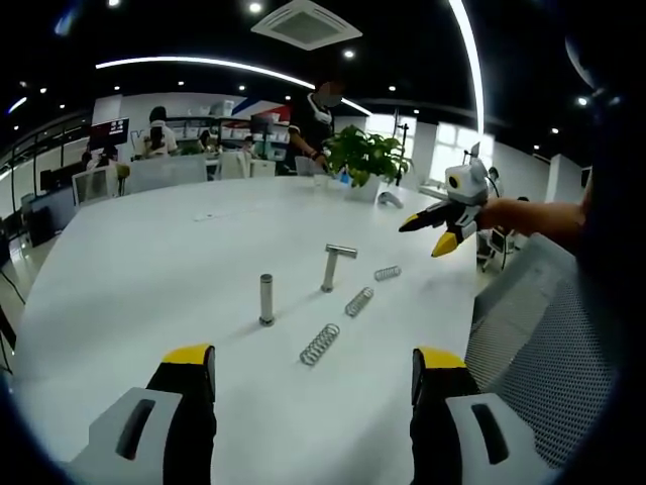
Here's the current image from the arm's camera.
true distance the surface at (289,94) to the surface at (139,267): 5.2 metres
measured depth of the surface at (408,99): 3.6 metres
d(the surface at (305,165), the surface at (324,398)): 1.5 metres
